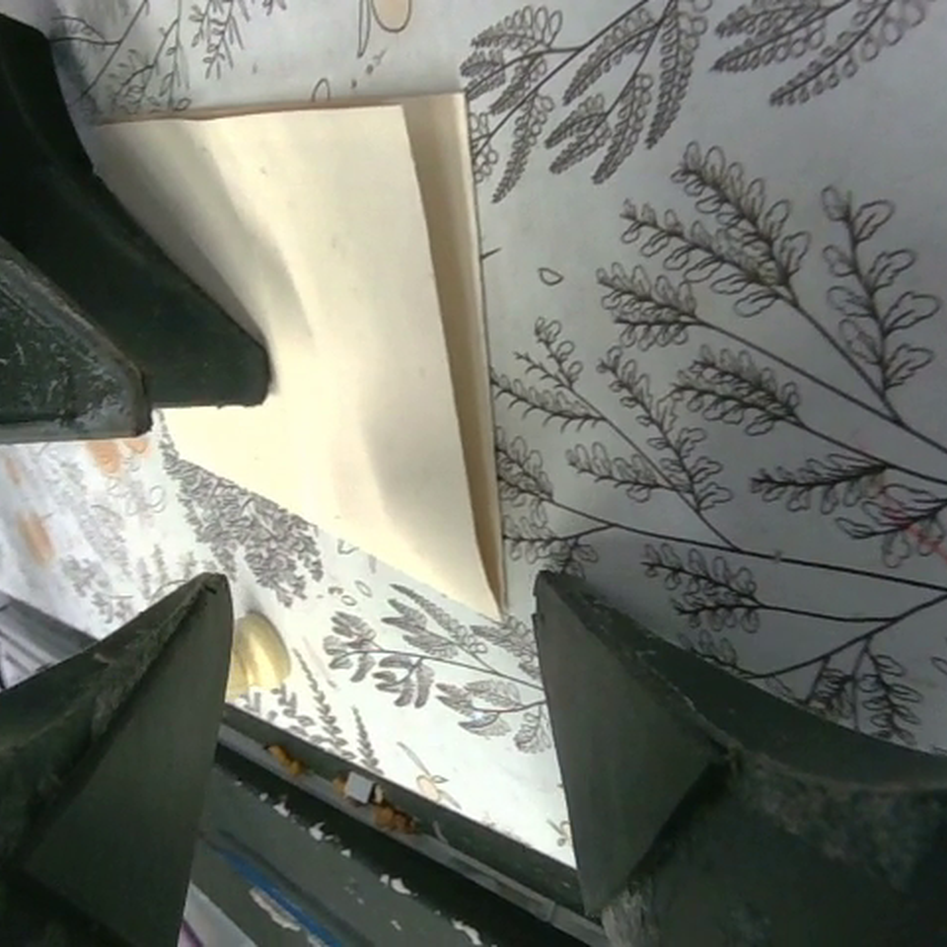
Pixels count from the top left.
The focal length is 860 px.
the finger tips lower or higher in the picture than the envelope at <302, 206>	Lower
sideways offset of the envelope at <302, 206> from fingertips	Left: 1.6 cm
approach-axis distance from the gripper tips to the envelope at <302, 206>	6.4 cm
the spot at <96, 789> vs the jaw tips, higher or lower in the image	Lower
